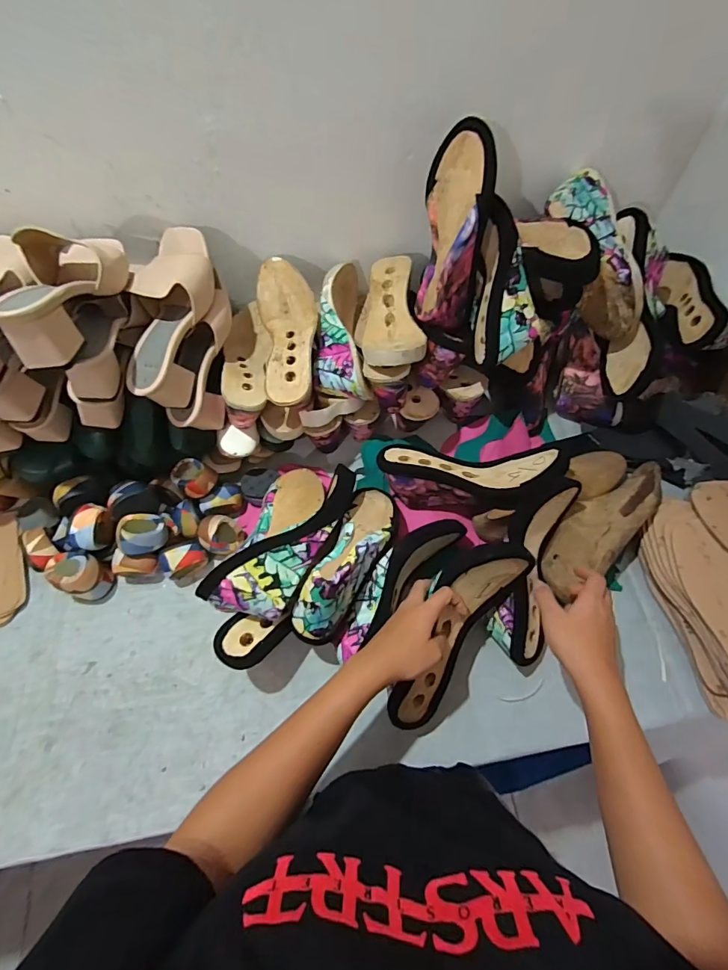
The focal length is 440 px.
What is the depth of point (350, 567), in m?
0.516
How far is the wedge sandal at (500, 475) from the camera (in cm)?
60.4
